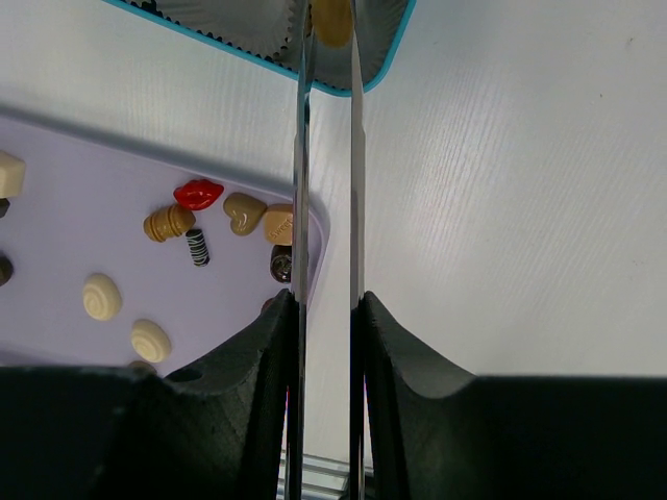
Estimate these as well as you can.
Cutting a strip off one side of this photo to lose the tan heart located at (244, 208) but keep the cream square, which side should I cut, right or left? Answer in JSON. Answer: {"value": "right"}
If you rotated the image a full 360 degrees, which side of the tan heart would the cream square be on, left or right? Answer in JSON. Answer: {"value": "left"}
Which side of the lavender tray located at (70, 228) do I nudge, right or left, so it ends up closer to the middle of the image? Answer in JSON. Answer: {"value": "left"}
